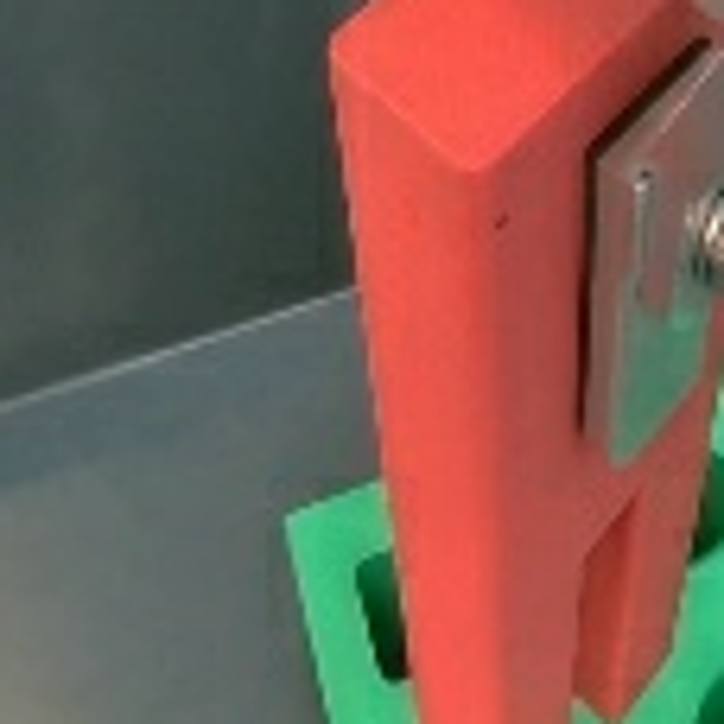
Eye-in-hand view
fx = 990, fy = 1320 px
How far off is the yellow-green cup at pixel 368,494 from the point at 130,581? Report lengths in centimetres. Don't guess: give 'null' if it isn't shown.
null
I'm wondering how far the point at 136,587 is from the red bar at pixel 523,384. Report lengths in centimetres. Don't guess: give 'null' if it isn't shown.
26.7 cm
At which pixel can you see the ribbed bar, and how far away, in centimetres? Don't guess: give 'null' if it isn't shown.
null
